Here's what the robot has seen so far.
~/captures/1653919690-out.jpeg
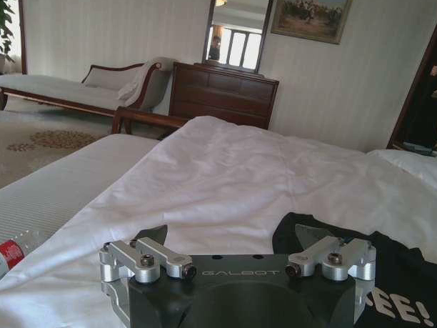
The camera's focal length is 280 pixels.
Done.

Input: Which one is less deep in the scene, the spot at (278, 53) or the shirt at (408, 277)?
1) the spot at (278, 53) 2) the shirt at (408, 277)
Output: 2
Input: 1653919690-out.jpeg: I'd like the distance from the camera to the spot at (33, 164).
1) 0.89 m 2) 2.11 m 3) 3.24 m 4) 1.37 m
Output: 2
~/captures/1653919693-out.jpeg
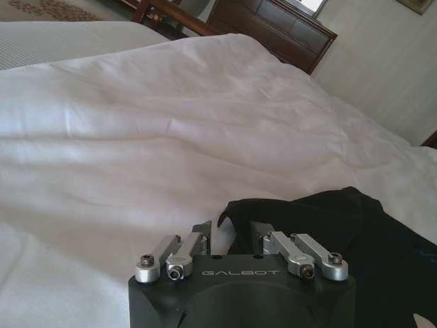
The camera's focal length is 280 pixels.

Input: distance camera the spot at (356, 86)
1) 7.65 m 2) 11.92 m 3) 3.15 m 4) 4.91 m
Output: 3
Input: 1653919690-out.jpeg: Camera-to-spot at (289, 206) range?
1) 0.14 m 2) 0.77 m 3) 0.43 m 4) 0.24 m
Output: 2
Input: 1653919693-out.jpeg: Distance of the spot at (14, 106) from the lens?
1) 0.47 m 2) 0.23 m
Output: 2
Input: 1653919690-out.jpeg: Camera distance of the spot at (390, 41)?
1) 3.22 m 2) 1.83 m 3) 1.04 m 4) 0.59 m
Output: 1
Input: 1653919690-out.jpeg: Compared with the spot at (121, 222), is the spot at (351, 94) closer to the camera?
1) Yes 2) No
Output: 2
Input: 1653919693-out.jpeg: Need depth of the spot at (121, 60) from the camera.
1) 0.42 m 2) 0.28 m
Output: 1
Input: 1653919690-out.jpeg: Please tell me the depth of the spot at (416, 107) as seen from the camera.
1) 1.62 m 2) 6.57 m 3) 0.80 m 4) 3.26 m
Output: 4
